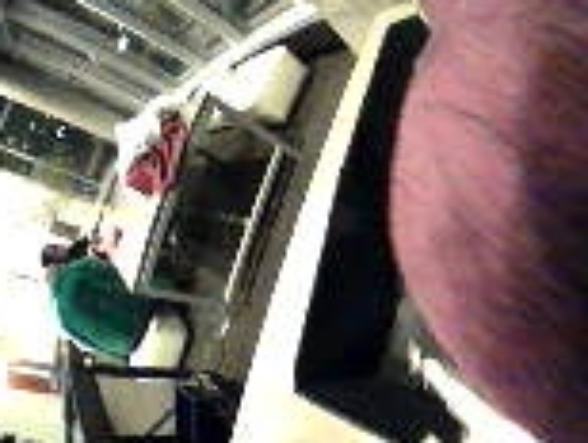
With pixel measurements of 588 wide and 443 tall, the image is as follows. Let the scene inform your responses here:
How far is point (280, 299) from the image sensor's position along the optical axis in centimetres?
46.5

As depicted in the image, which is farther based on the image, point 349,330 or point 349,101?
point 349,101

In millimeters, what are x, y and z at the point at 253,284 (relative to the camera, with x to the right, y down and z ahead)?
(-233, 353, 1618)

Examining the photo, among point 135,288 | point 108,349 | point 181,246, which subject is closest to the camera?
point 135,288

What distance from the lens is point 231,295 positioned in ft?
4.969

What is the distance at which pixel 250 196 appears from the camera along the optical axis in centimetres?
191.5

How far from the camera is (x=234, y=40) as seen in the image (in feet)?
8.740

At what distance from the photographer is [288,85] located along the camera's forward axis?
1.815 m

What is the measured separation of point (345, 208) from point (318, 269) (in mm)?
62

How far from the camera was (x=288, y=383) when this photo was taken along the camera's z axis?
1.290ft

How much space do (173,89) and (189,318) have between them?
355.2 cm

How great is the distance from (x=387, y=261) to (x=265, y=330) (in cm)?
26.6

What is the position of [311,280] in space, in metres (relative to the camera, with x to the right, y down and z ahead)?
(0.025, 0.090, 0.436)

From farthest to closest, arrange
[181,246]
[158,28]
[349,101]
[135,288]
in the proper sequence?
[158,28]
[181,246]
[135,288]
[349,101]

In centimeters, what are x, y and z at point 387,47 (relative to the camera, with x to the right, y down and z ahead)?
(9.7, -19.8, 28.9)

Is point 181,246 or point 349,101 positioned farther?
point 181,246

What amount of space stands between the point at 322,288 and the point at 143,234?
4.049 feet

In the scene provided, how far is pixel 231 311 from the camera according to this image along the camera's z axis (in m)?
1.695

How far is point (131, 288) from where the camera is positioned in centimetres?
117.4

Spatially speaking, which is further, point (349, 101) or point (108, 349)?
point (108, 349)

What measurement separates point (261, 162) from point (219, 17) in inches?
68.36

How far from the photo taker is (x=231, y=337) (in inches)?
63.46

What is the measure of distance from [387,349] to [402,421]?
12.6 centimetres
